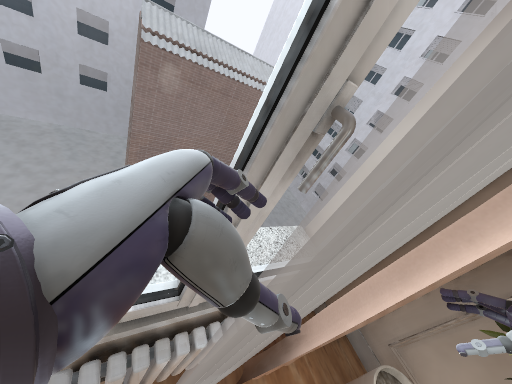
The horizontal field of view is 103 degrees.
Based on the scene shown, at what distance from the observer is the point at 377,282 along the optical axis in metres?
0.586

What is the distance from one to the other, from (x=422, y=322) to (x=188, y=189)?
1.817 metres

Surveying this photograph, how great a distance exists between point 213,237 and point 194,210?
1.3 centimetres

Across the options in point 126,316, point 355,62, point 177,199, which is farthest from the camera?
point 126,316

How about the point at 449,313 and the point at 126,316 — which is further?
the point at 449,313

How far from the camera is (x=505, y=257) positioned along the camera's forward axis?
3.388 feet

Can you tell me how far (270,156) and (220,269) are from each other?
0.263 metres

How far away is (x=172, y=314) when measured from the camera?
0.649 meters

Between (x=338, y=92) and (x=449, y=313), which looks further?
(x=449, y=313)

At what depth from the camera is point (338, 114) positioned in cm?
28.6

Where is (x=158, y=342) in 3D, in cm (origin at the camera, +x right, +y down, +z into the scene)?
(-30.9, 47.8, 64.3)

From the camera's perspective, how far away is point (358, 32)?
0.758ft

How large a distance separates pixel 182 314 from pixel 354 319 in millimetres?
536

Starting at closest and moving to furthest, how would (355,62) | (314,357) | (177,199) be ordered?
1. (177,199)
2. (355,62)
3. (314,357)

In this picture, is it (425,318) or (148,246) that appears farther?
(425,318)

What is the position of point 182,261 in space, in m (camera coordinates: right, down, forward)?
(-0.028, 0.027, 0.078)

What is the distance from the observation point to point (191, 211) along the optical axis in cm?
8.4

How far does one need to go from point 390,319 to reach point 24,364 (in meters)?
1.924

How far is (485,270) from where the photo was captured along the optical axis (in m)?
1.085

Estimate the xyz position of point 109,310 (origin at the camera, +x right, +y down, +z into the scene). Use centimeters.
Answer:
(-3.8, 3.0, 5.2)

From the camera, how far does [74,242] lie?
4.8 cm

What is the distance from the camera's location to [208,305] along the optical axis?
71.6 centimetres
